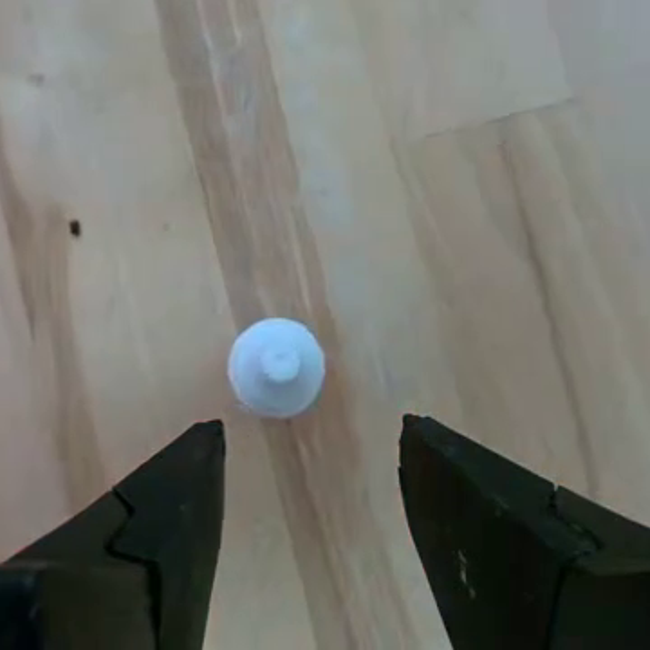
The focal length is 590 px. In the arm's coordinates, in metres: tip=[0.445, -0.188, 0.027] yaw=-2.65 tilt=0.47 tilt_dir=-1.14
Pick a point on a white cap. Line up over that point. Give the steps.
White cap: at (277, 367)
Spot straight below the gripper: (293, 426)
Gap right in the picture ≈ -0.005 m
Gap up in the picture ≈ 0.014 m
Picture right, in the arm's axes = (cos(yaw), sin(yaw)) = (cos(-2.65), sin(-2.65)) = (-0.882, -0.472)
Picture up, in the arm's axes = (-sin(yaw), cos(yaw)) = (0.472, -0.882)
Move = gap right · picture right + gap up · picture up = -0.005 · (-0.882, -0.472) + 0.014 · (0.472, -0.882) = (0.011, -0.010) m
Goal = tip + move = (0.445, -0.188) + (0.011, -0.010) = (0.456, -0.198) m
Distance to move = √(0.011² + (-0.010)²) = 0.015 m
Already lined up (within 0.02 m)? 0.015 < 0.02, so yes
